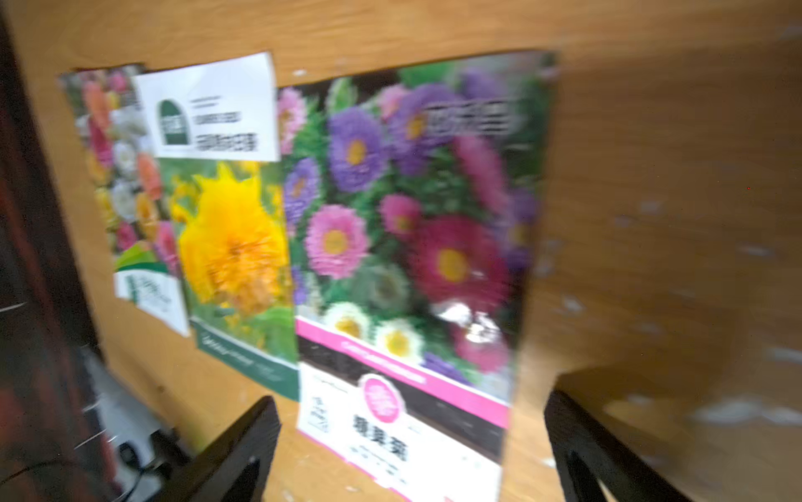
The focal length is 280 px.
Q: Tap the yellow-bloom packet located at (234,243) on its left side, camera view. Does the yellow-bloom packet located at (234,243) end up farther or closer, relative to the aster packet located at (412,225)?
A: Closer
Q: After rotating the frame by 180°, which direction from the aster packet located at (412,225), right or left, would you look to find the yellow-bloom packet located at (234,243)?
A: Right
